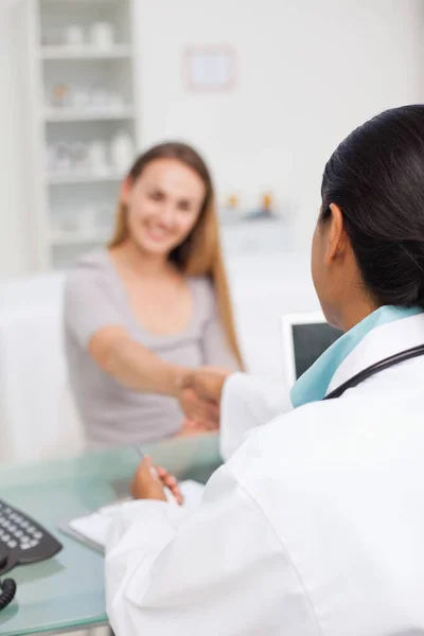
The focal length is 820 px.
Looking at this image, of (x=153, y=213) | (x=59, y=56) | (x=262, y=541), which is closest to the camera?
(x=262, y=541)

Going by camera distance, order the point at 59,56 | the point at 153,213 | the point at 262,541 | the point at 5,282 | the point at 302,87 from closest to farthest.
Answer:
the point at 262,541 < the point at 153,213 < the point at 5,282 < the point at 59,56 < the point at 302,87

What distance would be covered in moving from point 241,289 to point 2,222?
277 cm

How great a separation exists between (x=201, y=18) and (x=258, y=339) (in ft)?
10.5

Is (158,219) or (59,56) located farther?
(59,56)

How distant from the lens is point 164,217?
1.71 m

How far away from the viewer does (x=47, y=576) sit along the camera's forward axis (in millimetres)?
936

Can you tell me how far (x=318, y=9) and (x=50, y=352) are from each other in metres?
3.68

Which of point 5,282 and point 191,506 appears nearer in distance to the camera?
point 191,506

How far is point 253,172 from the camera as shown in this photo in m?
4.89

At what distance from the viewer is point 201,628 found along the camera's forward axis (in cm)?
67

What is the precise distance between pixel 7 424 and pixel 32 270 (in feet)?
9.03

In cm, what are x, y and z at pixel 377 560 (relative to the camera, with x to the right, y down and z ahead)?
(13, 18, 61)

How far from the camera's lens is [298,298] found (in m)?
2.05

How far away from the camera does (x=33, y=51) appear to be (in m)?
4.01

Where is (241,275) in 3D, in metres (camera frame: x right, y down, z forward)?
(0.08, -0.11, 2.13)

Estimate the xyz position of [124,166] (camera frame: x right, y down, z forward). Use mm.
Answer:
(-462, -798, 4309)

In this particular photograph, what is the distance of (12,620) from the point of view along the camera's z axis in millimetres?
847

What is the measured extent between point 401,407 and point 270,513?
0.44 ft

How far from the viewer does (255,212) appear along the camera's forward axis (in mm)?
4496

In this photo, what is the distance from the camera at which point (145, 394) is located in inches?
67.8

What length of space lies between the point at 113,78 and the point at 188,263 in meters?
2.95

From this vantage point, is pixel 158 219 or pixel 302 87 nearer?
pixel 158 219
